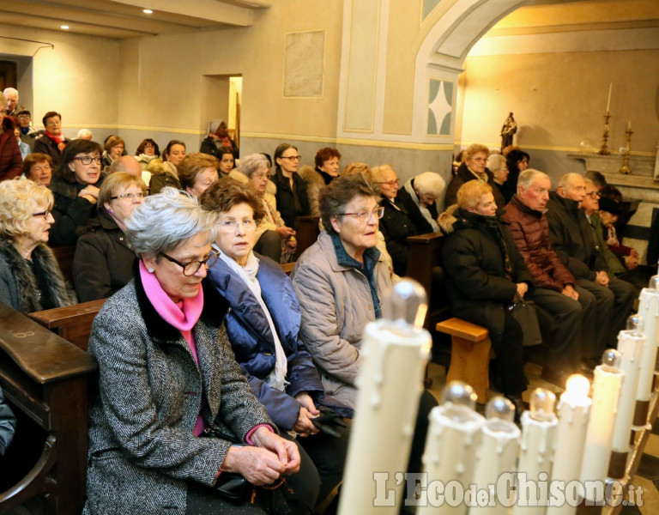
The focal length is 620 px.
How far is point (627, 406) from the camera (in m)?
1.287
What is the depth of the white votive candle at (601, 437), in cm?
106.3
